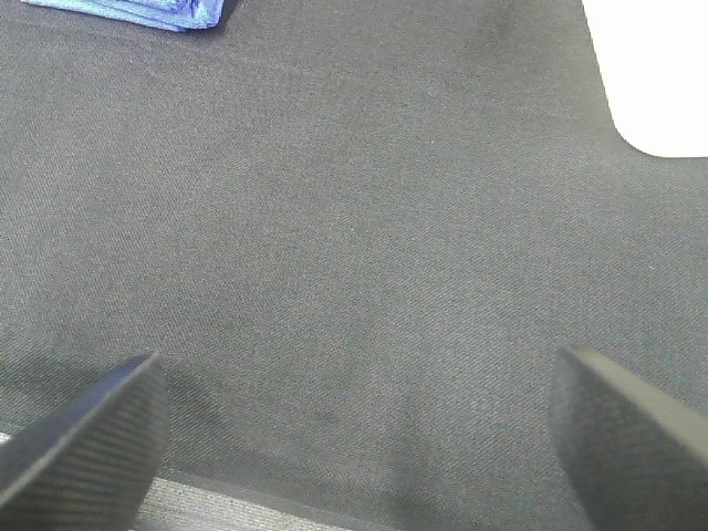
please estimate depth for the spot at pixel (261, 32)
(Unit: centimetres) 40.4 cm.
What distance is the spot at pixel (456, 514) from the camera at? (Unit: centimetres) 26.3 cm.
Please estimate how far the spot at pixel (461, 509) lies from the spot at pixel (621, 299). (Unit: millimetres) 140 mm.
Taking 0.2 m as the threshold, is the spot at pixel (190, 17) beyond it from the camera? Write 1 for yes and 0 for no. 1
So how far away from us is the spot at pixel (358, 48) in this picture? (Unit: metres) 0.392 m.
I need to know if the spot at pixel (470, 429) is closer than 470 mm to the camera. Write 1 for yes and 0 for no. 1
